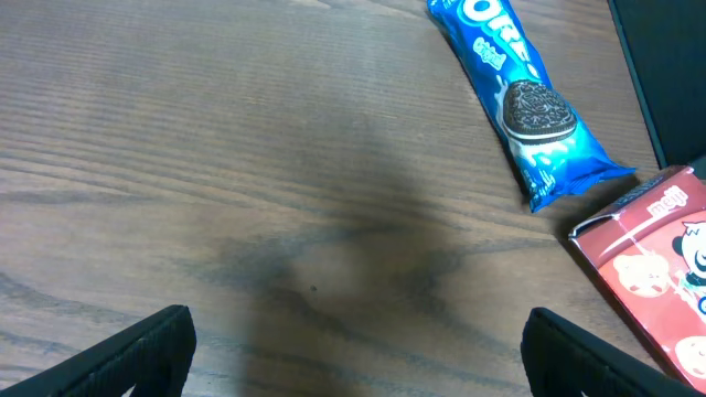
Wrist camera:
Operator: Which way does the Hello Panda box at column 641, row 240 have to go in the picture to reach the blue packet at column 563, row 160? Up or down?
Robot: up
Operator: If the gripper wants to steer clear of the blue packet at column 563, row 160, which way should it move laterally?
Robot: left
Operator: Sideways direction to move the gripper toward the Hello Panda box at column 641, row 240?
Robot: right
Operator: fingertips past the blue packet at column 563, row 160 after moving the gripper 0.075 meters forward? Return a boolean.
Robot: false
